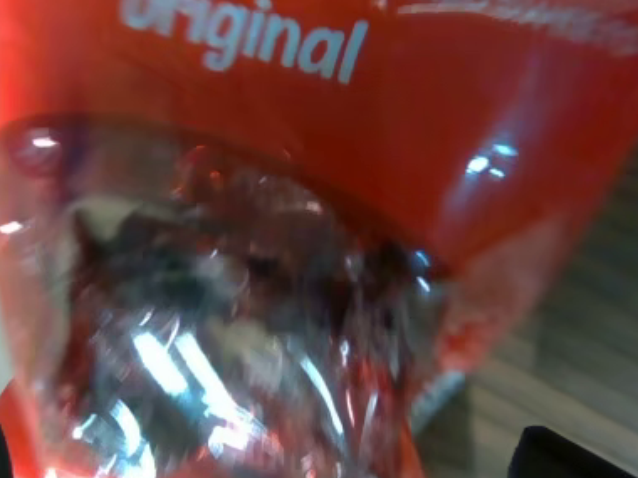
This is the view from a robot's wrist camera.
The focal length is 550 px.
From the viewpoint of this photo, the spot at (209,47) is 4 in away.
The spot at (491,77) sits 3 in from the camera.
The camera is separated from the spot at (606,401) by 5 in.
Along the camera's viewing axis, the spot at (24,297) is 4 in out.
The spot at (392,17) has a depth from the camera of 3 in.
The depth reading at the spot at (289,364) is 4 in.
